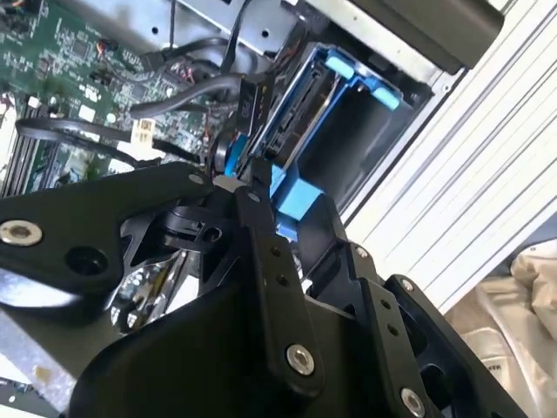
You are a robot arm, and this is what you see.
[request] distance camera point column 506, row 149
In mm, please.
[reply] Roughly 372 millimeters.
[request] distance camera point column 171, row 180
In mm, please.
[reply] Roughly 98 millimeters.
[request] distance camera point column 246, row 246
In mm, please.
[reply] Roughly 90 millimeters.
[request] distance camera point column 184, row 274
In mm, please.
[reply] Roughly 253 millimeters.
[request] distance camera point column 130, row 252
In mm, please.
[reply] Roughly 87 millimeters.
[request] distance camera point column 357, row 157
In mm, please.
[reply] Roughly 249 millimeters.
